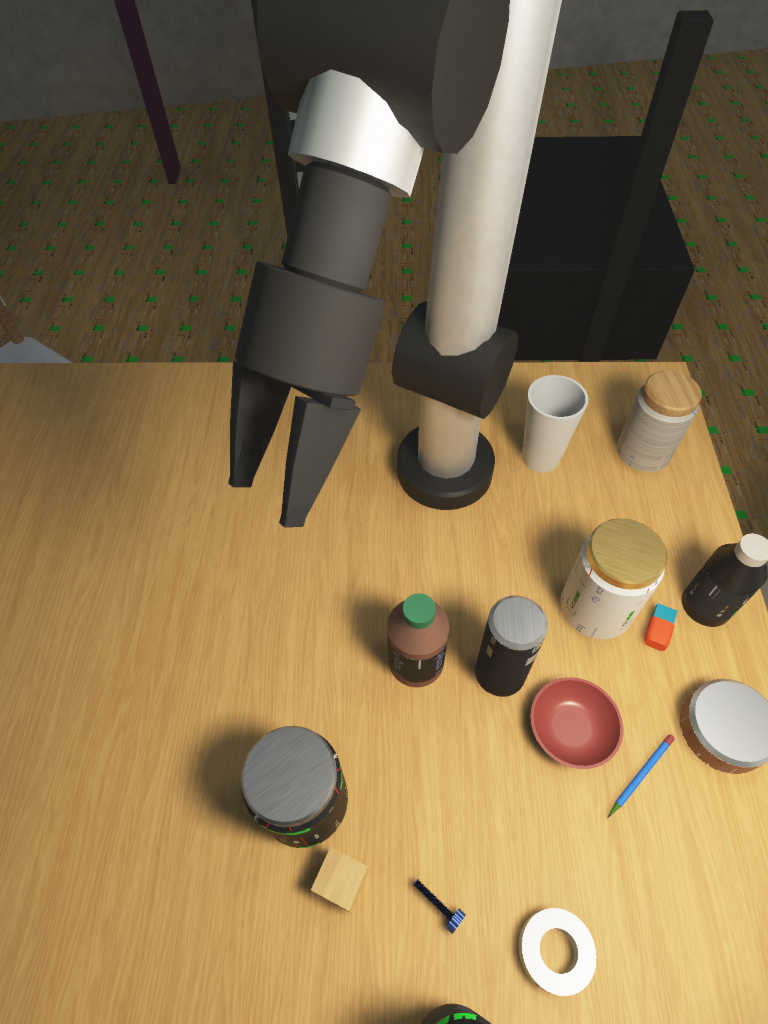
What is the longest measurement of the cup in millimeters? Roughly 120 mm.
Width of the block please. Answer in millimeters. My estimate is 38 mm.
Which is more close to camera, the block or the bowl? The block is closest.
Which one's further back, the cup or the bottle located at (417,640)? The cup sits farther back.
